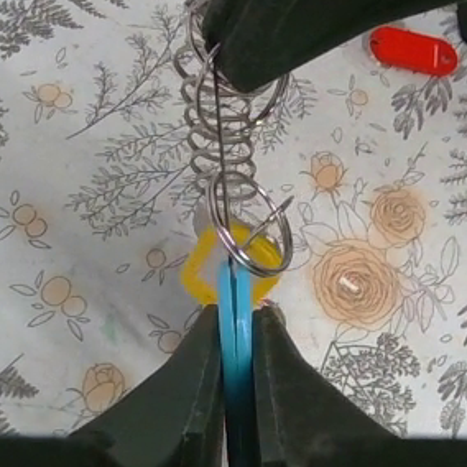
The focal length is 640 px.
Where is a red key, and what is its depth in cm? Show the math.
Position in the image: (405, 50)
Endpoints: (371, 40), (455, 62)
Apparent size = sqrt((455 - 371)^2 + (62 - 40)^2) = 87 px
True size: about 4.7 cm
Depth = focal length * true size / apparent size = 640 * 4.7 / 87 = 34.6 cm
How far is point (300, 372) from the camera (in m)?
0.10
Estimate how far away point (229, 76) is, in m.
0.12
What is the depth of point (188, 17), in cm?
31.8
